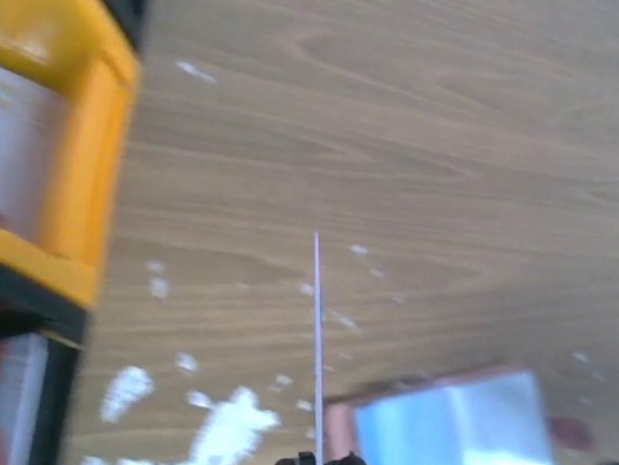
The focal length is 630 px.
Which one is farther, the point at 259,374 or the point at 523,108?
the point at 523,108

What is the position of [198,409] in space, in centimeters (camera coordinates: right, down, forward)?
(-5.3, 8.5, 30.0)

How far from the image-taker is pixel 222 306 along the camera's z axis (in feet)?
1.057

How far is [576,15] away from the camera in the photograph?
587 mm

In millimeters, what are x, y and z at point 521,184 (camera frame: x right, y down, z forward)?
(160, -36, 476)

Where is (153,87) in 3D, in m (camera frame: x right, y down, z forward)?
(-0.082, -0.076, 0.337)

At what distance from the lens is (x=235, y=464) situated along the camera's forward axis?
0.988 ft

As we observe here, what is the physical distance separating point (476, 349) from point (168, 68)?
254 millimetres

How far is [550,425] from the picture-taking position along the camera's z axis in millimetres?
421

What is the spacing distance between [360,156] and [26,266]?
0.757ft

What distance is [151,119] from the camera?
1.089 ft

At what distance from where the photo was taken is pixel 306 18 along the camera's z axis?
1.340ft

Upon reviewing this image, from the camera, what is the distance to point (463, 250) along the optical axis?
0.424 m

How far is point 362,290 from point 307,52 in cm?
15.3

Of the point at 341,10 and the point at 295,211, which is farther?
the point at 341,10

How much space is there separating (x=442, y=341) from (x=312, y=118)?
0.525 ft

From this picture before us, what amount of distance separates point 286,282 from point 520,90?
280mm

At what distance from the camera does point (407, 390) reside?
36.6cm

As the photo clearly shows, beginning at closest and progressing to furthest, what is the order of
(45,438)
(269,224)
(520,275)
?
(45,438), (269,224), (520,275)

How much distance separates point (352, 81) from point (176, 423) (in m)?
0.241

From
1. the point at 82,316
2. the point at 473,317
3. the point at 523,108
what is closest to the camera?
the point at 82,316

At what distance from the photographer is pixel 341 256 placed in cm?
37.0
